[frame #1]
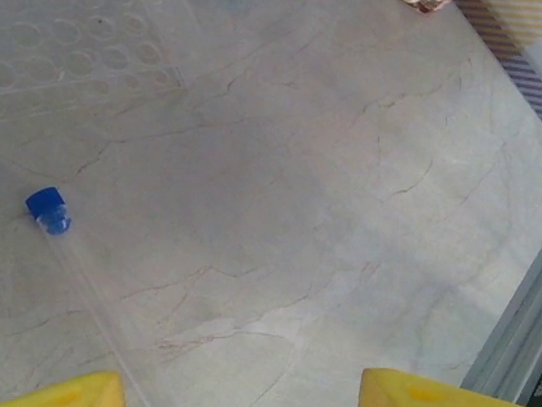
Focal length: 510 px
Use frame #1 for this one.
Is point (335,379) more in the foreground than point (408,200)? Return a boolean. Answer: True
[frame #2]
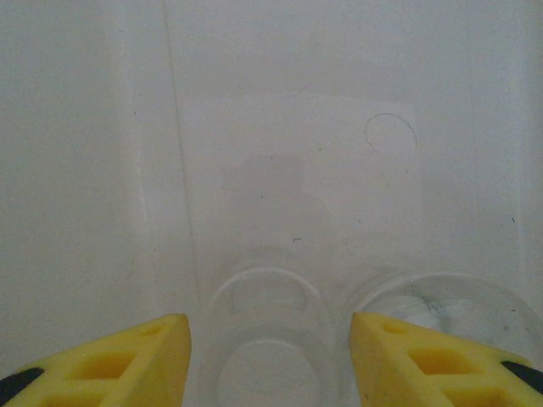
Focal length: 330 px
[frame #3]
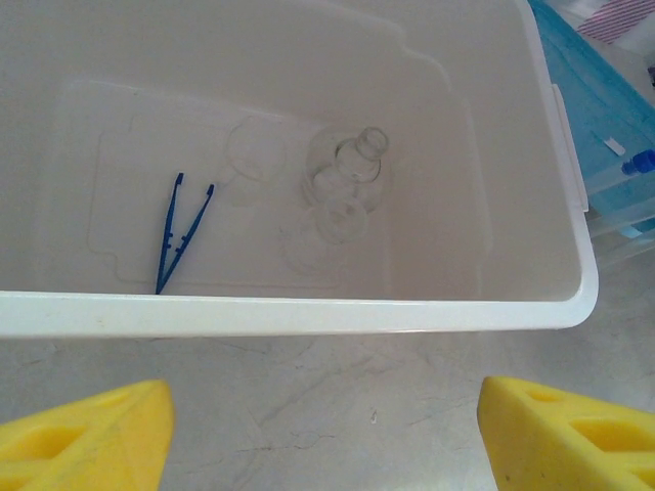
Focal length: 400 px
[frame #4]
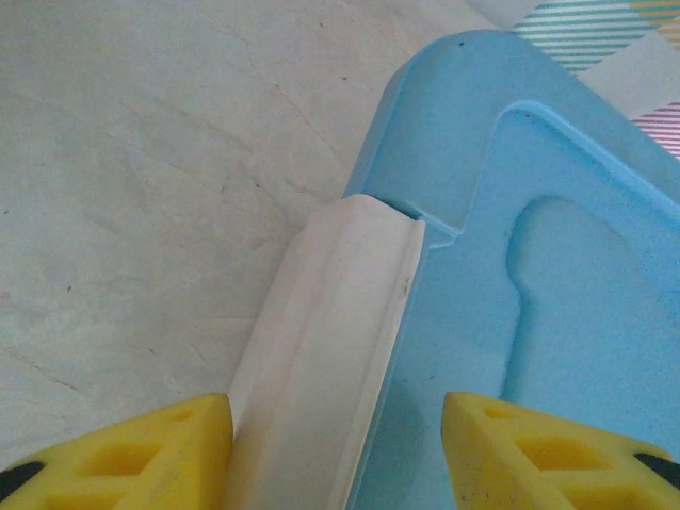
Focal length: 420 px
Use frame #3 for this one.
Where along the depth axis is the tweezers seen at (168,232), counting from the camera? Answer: 298 mm
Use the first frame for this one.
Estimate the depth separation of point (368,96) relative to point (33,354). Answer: 183 mm
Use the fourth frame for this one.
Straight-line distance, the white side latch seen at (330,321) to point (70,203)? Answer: 205 mm
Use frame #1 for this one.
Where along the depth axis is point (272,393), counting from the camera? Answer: 267 mm
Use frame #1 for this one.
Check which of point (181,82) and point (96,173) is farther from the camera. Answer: Point (181,82)
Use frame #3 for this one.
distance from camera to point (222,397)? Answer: 287 mm
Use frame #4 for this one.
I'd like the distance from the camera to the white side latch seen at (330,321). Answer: 87 mm
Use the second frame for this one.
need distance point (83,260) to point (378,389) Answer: 142 mm
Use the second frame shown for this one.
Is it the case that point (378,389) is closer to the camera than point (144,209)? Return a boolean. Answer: True
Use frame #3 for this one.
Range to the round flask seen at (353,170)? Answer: 333 mm
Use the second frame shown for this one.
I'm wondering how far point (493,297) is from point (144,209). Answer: 170 mm
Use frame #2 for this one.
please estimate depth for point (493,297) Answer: 157 mm
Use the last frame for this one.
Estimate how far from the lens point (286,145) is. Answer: 285 mm
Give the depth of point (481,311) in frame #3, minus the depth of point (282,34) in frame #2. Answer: 32 mm
